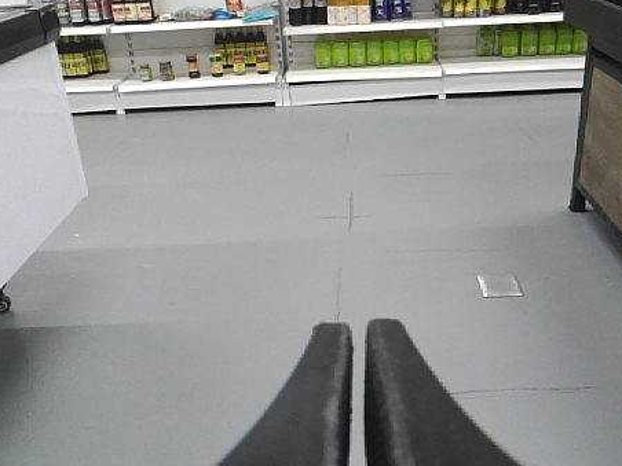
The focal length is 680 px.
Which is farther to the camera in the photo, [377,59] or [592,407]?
[377,59]

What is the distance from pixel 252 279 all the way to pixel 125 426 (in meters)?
0.666

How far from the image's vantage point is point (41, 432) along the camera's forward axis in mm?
1571

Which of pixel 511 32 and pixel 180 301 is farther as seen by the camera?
pixel 511 32

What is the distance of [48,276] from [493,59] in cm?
284.5

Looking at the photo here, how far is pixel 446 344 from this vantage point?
68.36 inches

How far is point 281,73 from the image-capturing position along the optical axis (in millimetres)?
4000

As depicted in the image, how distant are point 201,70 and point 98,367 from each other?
2.671 m

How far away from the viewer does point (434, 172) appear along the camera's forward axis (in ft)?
9.351

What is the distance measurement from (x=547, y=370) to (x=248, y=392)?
2.319ft

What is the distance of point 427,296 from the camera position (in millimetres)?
1956

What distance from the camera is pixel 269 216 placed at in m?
2.545

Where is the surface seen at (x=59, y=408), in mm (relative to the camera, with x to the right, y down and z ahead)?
(-575, 404, 1639)

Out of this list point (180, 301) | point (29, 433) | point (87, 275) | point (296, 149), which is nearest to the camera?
point (29, 433)

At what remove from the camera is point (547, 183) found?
104.59 inches

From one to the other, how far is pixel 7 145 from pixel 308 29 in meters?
2.569

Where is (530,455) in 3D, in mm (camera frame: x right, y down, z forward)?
(441, 448, 1375)

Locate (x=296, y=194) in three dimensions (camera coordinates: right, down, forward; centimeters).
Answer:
(-5.8, -15.3, 272.0)

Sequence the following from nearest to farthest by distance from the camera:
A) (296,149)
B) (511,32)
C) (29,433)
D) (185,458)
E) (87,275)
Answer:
(185,458)
(29,433)
(87,275)
(296,149)
(511,32)

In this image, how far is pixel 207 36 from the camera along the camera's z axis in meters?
4.116

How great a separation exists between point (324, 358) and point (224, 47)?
4081 mm

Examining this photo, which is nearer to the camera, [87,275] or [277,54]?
[87,275]

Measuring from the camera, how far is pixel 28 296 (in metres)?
2.137
